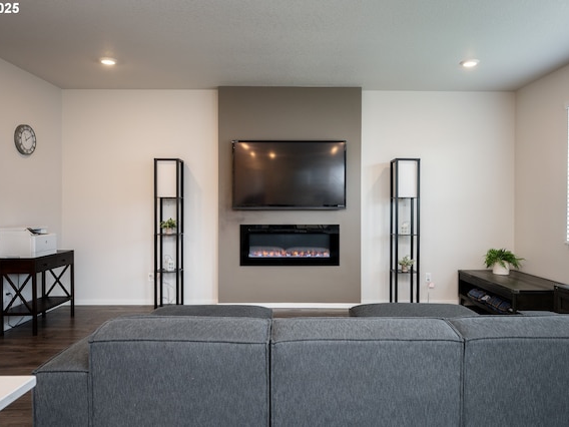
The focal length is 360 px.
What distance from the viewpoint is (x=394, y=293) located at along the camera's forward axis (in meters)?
4.50

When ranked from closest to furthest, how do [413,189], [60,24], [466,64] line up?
1. [60,24]
2. [466,64]
3. [413,189]

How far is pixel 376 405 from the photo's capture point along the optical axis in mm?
1145

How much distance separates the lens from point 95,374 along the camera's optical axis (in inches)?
46.2

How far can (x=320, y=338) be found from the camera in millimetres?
1166

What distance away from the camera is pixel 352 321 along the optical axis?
1.27 metres

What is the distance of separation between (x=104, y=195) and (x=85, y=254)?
773 millimetres

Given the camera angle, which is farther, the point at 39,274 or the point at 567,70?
the point at 39,274

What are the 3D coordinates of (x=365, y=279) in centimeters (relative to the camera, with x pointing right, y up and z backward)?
(103, -83, -454)

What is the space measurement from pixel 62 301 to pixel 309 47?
3698mm

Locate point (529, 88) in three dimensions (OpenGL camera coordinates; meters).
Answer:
(2.91, 1.48, -4.20)

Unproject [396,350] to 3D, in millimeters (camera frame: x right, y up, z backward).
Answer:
(359, -438, -1144)

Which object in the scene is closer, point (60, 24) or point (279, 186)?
point (60, 24)

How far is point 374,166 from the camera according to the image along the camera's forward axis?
4527mm

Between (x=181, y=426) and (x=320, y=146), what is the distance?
3.58 metres

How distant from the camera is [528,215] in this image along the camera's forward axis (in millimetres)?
4211

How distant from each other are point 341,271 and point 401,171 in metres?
1.40

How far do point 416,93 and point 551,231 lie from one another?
221 cm

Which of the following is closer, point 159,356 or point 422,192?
point 159,356

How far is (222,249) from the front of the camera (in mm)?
4435

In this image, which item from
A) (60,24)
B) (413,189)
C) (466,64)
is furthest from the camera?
(413,189)

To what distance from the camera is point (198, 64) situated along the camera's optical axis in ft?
12.2

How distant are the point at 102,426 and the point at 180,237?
3.41 meters
